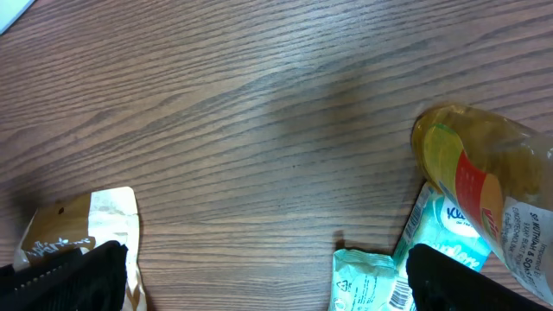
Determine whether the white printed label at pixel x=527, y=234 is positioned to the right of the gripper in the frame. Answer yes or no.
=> yes
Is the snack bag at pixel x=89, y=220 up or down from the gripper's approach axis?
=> down
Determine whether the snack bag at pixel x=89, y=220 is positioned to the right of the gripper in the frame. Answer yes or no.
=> no
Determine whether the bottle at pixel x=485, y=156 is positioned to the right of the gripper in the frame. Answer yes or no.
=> yes
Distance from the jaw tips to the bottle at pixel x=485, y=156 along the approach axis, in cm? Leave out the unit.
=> 3.4
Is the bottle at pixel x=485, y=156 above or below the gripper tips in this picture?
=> above
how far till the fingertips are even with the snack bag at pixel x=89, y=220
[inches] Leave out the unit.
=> 6.1
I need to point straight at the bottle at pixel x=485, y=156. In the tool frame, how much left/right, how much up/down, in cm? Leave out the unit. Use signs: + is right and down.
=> 8.8, -2.2
